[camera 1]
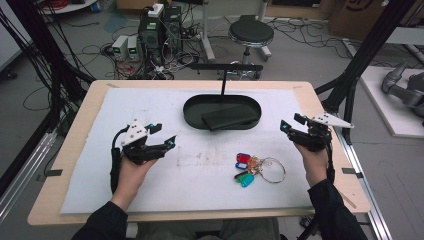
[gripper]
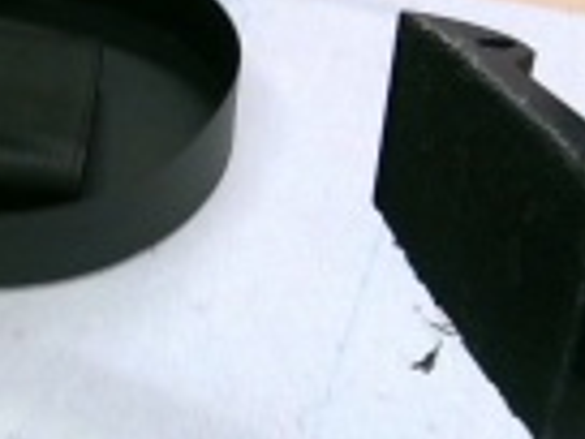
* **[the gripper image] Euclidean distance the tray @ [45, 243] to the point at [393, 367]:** 95 millimeters
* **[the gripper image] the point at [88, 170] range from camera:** 294 millimeters
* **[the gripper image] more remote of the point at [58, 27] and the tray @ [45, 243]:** The point at [58, 27]
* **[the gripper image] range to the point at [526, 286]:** 92 millimeters
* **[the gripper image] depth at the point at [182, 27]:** 339 millimeters
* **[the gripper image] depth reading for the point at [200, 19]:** 329 millimeters
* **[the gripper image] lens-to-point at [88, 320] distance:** 252 millimeters
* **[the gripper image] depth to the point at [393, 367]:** 255 millimeters
